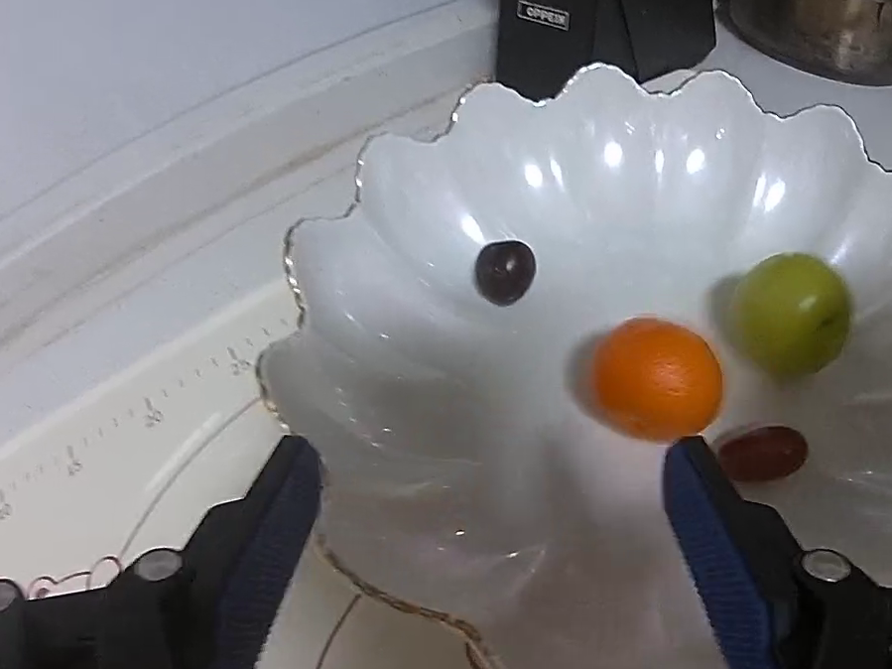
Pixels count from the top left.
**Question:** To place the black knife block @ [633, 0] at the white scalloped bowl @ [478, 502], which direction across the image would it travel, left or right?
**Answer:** Left

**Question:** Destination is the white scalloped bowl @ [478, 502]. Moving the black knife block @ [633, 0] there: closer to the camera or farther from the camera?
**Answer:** Closer

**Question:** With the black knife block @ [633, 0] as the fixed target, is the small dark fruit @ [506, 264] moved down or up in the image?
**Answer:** Up

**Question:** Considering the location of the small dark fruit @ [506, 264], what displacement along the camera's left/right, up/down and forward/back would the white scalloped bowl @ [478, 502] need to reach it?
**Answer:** Right by 0.011 metres, up by 0.084 metres, forward by 0.056 metres

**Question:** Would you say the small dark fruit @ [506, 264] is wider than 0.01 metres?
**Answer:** Yes

